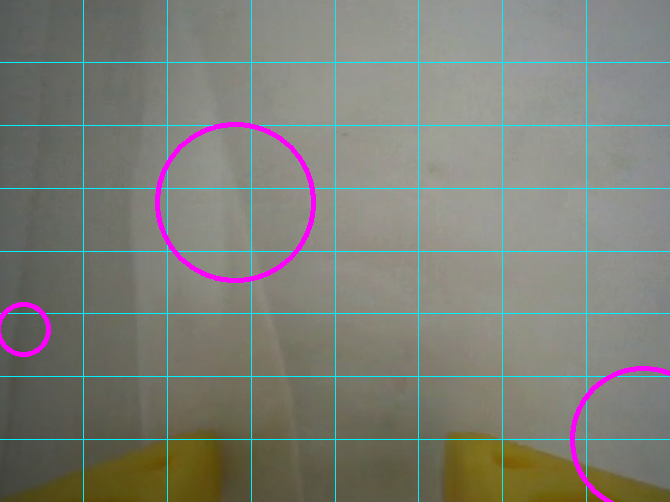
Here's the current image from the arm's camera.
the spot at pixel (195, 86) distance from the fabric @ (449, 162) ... 4 centimeters
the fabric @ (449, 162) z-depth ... 10 centimeters
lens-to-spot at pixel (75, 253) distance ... 9 centimeters
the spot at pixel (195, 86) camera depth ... 9 centimeters
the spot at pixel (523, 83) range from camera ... 9 centimeters
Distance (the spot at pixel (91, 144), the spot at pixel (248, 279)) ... 3 centimeters
